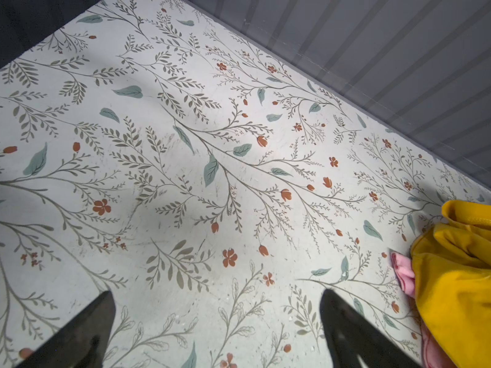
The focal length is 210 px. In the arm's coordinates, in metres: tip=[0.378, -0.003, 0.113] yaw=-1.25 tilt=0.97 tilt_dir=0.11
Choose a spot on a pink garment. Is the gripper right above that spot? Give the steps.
Pink garment: at (432, 348)
Going straight down, the gripper lands at: (181, 301)
Error right in the picture ≈ 0.283 m
Error up in the picture ≈ -0.047 m
Picture right, in the arm's axes = (cos(yaw), sin(yaw)) = (cos(-1.25), sin(-1.25)) = (0.315, -0.949)
Picture up, in the arm's axes = (-sin(yaw), cos(yaw)) = (0.949, 0.315)
Move = error right · picture right + error up · picture up = 0.283 · (0.315, -0.949) + (-0.047) · (0.949, 0.315) = (0.045, -0.283) m
Goal = tip + move = (0.378, -0.003) + (0.045, -0.283) = (0.423, -0.286) m
Distance to move = √(0.045² + (-0.283)²) = 0.287 m
Lined up (within 0.02 m)? 0.287 ≥ 0.02, so no
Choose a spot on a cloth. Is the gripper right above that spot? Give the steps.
Cloth: at (461, 254)
Going straight down, the gripper lands at: (181, 301)
Error right in the picture ≈ 0.324 m
Error up in the picture ≈ 0.042 m
Picture right, in the arm's axes = (cos(yaw), sin(yaw)) = (cos(-1.25), sin(-1.25)) = (0.315, -0.949)
Picture up, in the arm's axes = (-sin(yaw), cos(yaw)) = (0.949, 0.315)
Move = error right · picture right + error up · picture up = 0.324 · (0.315, -0.949) + 0.042 · (0.949, 0.315) = (0.142, -0.294) m
Goal = tip + move = (0.378, -0.003) + (0.142, -0.294) = (0.520, -0.297) m
Distance to move = √(0.142² + (-0.294)²) = 0.326 m
Lined up (within 0.02 m)? 0.326 ≥ 0.02, so no
